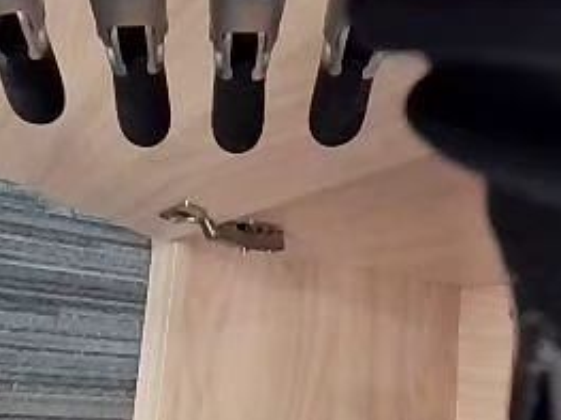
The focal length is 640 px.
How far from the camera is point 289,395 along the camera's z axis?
61.3 centimetres

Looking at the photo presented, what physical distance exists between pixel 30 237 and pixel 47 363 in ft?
0.387

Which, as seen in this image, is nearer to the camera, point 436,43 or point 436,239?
point 436,43

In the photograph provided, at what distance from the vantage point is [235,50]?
0.149m

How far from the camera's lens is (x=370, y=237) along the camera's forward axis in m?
0.506

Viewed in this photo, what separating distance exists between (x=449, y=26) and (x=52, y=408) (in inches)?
23.22

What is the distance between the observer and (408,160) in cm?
32.0

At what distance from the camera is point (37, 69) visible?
0.458ft

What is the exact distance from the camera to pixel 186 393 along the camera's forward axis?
1.858 feet

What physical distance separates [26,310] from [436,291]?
1.404ft

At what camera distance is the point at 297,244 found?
57.1 centimetres

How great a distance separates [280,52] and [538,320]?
189mm

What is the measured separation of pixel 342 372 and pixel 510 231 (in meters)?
0.600

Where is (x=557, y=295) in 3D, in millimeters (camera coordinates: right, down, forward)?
(28, 9, 69)

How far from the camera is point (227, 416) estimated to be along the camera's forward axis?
22.88 inches

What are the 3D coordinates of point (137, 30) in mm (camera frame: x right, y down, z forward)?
(-33, -41, 149)

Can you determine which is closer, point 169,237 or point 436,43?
point 436,43

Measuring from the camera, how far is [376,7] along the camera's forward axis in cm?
6.3

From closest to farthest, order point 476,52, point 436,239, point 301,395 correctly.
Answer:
point 476,52, point 436,239, point 301,395

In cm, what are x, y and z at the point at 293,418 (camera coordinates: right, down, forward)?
(1.2, 20.1, 61.2)

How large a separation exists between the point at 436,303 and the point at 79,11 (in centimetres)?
55.5

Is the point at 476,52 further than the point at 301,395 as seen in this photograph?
No

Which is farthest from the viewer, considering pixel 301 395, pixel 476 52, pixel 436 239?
pixel 301 395
